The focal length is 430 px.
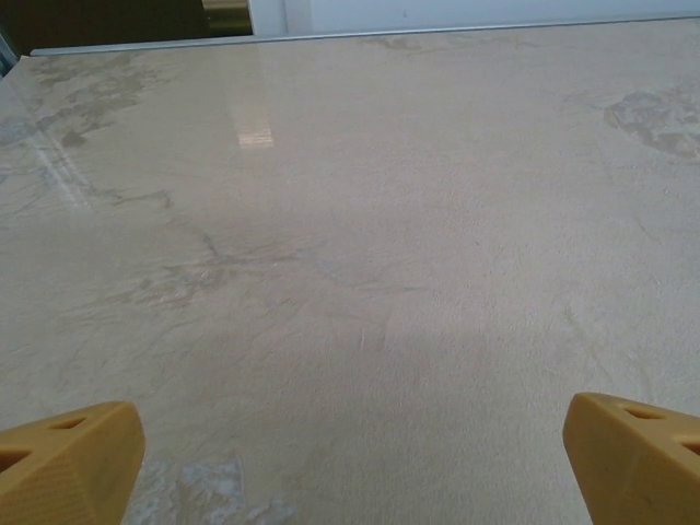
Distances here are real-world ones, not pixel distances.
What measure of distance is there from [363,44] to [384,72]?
53 millimetres

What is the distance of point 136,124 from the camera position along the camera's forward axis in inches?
11.72

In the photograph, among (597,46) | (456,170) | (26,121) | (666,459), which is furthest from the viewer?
(597,46)

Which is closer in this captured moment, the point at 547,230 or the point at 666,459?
the point at 666,459

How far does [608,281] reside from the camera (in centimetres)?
19.8

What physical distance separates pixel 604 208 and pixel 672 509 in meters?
0.198

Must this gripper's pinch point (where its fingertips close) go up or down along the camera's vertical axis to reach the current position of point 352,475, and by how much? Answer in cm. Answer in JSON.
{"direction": "down", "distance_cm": 4.2}

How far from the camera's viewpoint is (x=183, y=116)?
30.2 centimetres

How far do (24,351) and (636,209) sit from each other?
1.013ft

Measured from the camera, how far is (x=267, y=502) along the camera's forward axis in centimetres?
14.5

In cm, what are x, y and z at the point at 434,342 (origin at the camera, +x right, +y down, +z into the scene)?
(3.8, 3.5, 18.2)

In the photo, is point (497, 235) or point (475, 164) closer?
point (497, 235)

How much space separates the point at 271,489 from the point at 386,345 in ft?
0.231

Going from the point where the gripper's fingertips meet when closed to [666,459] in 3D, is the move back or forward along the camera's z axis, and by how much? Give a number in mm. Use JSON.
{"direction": "back", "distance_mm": 28}

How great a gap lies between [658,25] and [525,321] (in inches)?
13.72

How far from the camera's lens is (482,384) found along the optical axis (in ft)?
0.555

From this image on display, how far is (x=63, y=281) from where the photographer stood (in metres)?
0.210

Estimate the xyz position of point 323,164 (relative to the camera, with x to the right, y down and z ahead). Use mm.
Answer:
(-14, -58, 261)

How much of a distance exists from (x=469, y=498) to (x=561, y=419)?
47 millimetres

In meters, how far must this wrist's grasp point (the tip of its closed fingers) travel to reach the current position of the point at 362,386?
0.079

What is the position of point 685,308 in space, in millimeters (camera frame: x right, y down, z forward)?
(151, 22, 188)

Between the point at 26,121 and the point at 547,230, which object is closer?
the point at 547,230

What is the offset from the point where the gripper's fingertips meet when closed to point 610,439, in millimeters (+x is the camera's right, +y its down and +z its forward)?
(49, -1, -15)

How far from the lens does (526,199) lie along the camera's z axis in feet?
0.773

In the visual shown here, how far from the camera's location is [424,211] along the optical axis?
23.2 centimetres

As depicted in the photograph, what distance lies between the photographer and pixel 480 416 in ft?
0.529

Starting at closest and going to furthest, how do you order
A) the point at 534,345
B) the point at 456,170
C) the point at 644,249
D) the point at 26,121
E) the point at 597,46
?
the point at 534,345 → the point at 644,249 → the point at 456,170 → the point at 26,121 → the point at 597,46
